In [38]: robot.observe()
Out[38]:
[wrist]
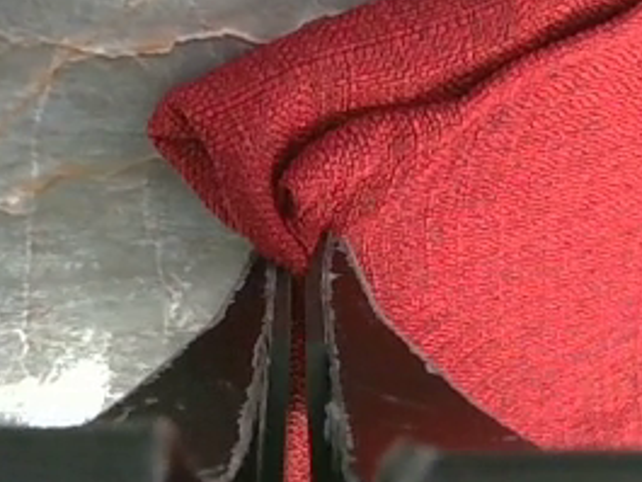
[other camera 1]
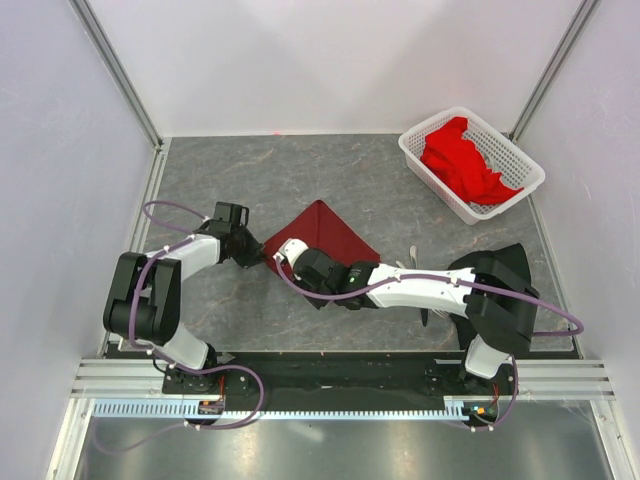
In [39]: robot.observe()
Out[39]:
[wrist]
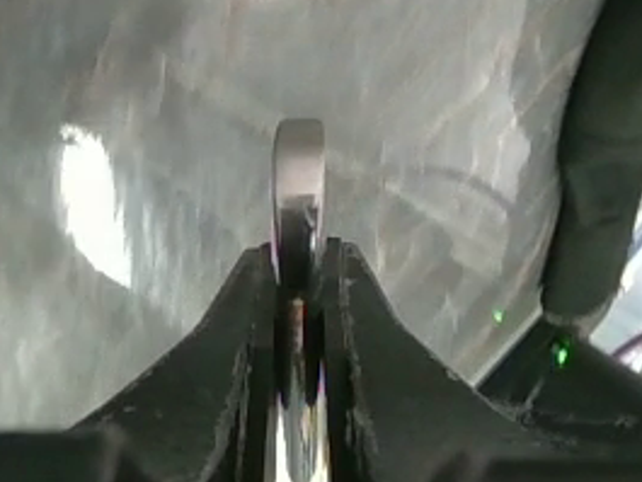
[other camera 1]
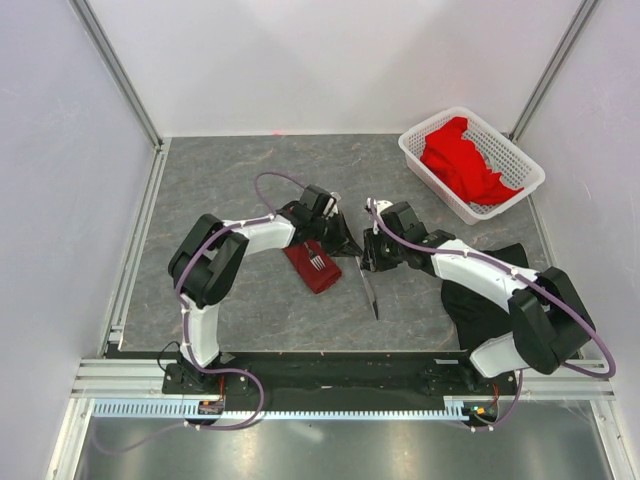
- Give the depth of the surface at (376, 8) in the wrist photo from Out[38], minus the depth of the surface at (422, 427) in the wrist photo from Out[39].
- 0.050 m
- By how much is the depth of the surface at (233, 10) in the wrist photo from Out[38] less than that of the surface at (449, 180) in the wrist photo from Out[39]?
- 0.179 m
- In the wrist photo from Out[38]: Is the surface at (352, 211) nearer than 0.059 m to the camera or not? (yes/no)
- no
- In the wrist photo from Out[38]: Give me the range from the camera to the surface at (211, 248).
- about 0.147 m
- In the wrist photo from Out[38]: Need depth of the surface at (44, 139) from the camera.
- about 0.121 m
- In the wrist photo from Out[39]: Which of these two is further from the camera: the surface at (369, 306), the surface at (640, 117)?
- the surface at (640, 117)
